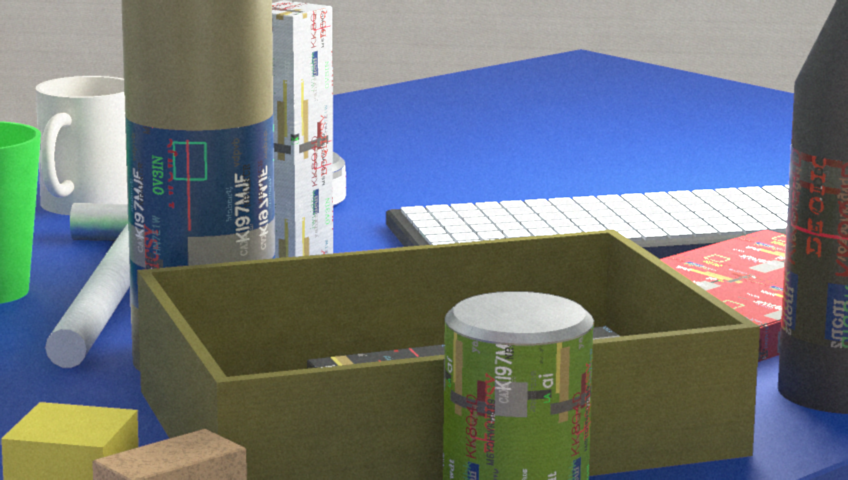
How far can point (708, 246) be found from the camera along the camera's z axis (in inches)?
60.19

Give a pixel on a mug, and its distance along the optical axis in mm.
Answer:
(81, 142), 1661 mm

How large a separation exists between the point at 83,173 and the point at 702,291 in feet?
1.927

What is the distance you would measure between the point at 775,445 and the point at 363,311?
262 mm

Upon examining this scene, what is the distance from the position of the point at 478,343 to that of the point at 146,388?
28.6 cm

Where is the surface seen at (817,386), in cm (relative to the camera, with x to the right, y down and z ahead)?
(22.8, 8.5, 128.5)

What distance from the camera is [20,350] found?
1.380m

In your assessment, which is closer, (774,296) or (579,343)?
(579,343)

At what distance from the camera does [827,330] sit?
4.178 feet

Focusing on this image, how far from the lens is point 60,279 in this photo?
1522 mm

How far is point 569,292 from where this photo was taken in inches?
54.16

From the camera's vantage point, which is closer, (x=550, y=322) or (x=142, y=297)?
(x=550, y=322)

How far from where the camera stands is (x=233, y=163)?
4.245ft

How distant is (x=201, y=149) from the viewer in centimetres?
128.5

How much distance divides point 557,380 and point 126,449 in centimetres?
22.1

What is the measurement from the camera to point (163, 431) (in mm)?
1249

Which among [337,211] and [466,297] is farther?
[337,211]

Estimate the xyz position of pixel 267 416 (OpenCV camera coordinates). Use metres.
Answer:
(-0.079, 0.089, 1.121)
